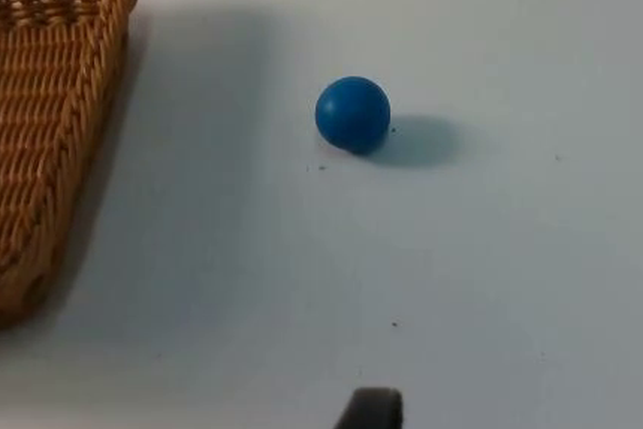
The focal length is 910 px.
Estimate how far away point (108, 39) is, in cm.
52.6
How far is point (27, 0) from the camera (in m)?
0.618
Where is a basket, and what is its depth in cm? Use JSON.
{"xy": [26, 109], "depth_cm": 56.9}
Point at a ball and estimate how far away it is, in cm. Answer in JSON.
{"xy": [352, 112], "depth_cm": 50.6}
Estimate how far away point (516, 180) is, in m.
0.513
